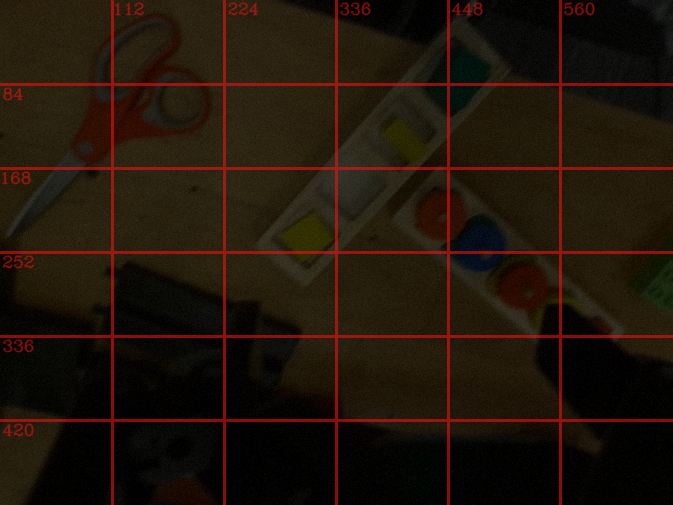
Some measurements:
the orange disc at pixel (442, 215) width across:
3.8 cm
